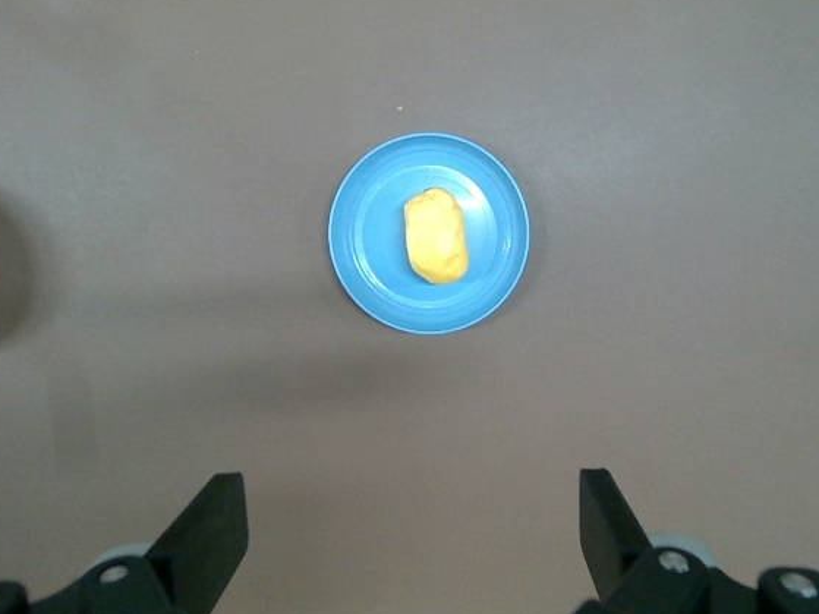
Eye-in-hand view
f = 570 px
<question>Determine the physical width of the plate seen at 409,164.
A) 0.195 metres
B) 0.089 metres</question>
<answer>A</answer>
